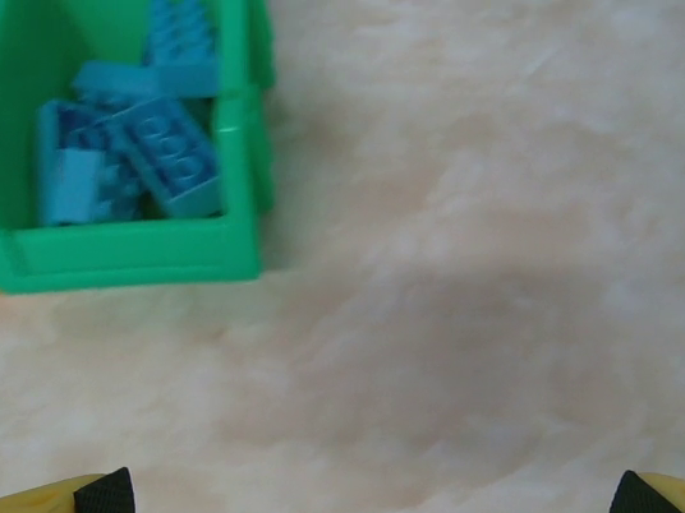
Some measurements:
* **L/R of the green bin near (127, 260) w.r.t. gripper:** Left.
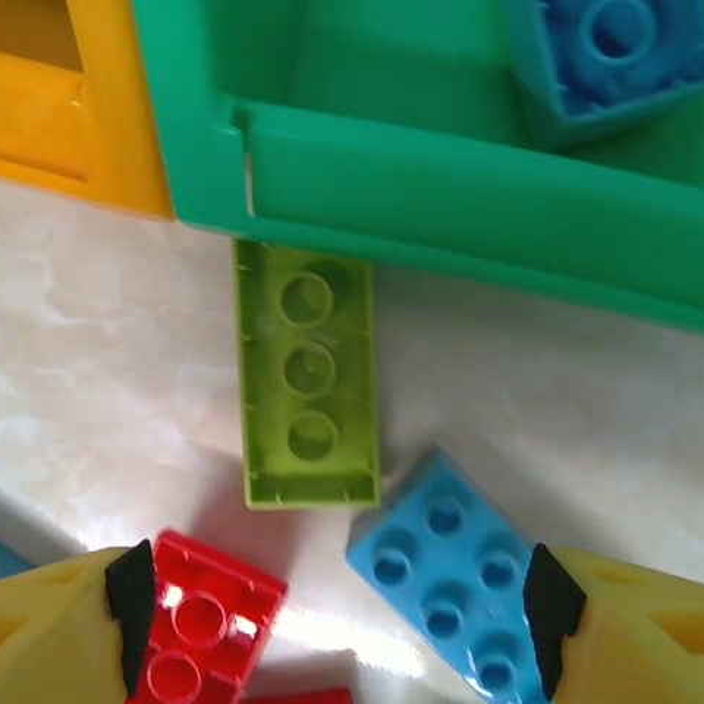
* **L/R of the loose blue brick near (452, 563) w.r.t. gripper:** Right.
